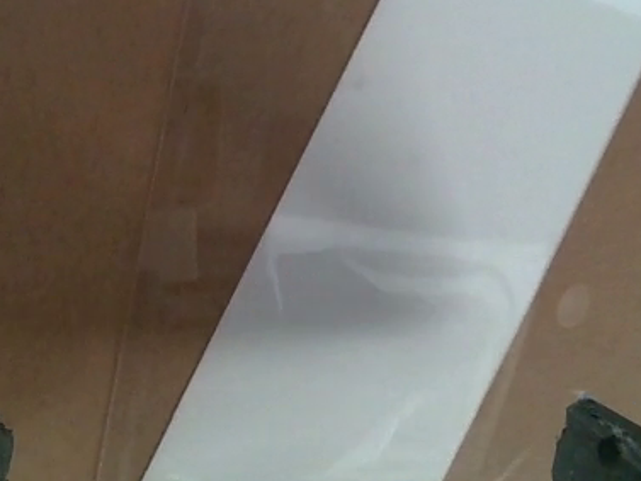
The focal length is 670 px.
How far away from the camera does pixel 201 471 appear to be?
0.11 meters

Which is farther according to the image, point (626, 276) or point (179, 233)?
point (626, 276)

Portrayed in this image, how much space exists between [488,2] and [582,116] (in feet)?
0.09

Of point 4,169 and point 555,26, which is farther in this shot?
point 555,26

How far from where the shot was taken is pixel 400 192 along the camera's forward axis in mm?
114

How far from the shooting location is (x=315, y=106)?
107mm

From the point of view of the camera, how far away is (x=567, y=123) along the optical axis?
0.398ft

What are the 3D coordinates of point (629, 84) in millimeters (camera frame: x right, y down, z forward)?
(57, -29, 124)

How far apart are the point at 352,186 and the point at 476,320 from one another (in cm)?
3.4

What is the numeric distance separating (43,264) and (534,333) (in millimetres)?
87

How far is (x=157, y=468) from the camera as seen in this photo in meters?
0.11

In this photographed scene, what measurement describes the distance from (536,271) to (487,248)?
1.1 centimetres

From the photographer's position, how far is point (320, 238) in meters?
0.11

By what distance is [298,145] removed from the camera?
107 millimetres

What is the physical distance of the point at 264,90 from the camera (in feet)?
0.34

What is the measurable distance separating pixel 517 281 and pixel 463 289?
0.01m

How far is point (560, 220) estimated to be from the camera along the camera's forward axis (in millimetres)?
124

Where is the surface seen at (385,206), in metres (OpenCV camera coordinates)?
(0.011, -0.006, 0.114)

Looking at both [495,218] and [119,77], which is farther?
[495,218]

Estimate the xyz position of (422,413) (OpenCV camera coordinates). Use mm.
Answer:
(18, 31, 122)

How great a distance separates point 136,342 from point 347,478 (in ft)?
0.15
